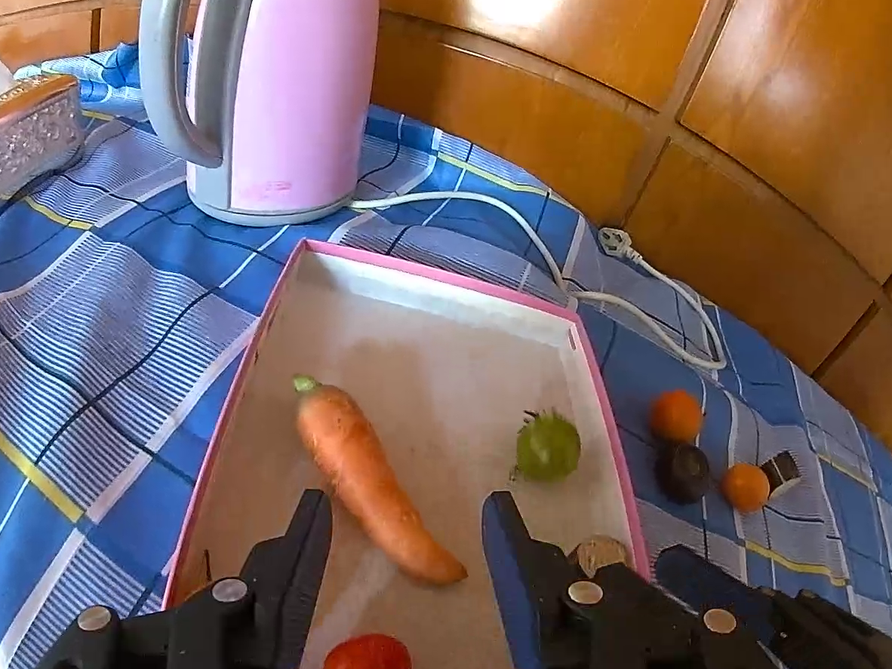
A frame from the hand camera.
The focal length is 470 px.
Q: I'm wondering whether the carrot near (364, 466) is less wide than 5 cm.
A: Yes.
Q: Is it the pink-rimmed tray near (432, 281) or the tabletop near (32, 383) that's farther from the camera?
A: The pink-rimmed tray.
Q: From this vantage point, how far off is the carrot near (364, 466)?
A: Roughly 17.8 cm.
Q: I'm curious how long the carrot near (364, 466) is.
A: Roughly 10.5 cm.
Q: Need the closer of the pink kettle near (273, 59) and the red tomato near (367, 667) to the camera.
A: The red tomato.
